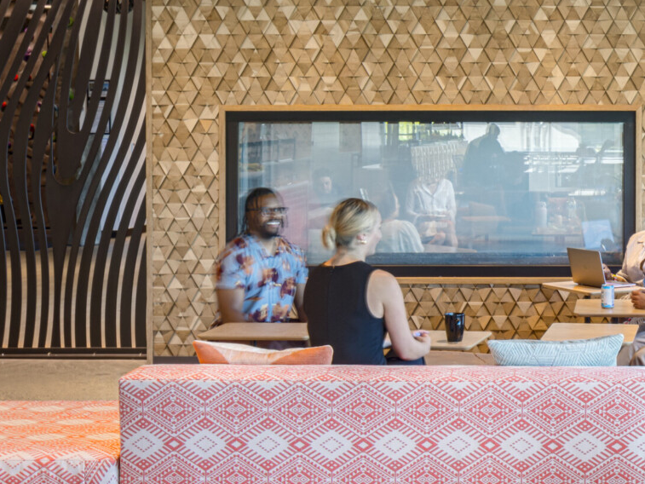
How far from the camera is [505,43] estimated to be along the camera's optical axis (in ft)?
24.6

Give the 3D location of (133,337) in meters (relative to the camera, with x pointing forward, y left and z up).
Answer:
(8.24, 1.31, -0.67)

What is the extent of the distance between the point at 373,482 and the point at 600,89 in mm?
4463

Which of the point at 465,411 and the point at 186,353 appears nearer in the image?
the point at 465,411

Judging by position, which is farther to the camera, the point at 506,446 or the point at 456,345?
the point at 456,345

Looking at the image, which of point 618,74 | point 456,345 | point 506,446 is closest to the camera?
point 506,446

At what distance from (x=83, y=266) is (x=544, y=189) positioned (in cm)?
319

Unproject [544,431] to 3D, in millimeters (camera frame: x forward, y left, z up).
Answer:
(3600, -688, -590)

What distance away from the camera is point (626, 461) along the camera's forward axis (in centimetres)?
357

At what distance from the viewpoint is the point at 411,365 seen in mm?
4214

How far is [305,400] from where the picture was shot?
3.69 m

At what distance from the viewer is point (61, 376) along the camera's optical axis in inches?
299

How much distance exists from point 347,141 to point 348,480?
4283 mm

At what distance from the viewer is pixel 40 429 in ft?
14.1

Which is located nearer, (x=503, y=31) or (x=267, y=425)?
(x=267, y=425)

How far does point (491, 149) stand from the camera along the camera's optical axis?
7.66 meters

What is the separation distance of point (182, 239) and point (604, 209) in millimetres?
2782

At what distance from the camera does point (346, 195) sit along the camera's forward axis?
25.5 ft

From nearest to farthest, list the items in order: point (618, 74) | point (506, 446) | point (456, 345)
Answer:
point (506, 446)
point (456, 345)
point (618, 74)

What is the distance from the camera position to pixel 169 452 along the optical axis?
12.3ft

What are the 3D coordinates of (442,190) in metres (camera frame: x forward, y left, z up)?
(7.73, -0.80, 0.34)

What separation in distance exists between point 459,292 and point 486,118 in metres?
1.15

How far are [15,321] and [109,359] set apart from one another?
721 millimetres
